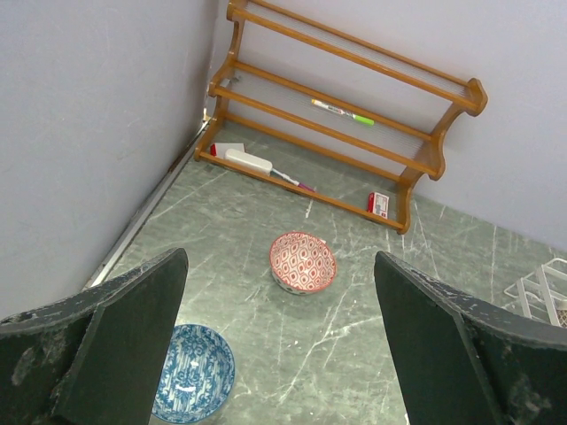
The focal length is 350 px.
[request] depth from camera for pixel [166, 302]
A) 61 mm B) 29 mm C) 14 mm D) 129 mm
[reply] D) 129 mm
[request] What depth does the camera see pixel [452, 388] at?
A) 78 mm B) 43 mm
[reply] A) 78 mm
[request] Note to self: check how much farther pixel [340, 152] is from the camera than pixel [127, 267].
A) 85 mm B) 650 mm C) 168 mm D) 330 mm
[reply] D) 330 mm
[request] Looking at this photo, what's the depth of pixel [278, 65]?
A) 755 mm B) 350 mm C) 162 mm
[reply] A) 755 mm
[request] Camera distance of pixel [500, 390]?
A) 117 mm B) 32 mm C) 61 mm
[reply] C) 61 mm
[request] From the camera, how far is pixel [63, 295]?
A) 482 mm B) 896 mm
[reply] A) 482 mm
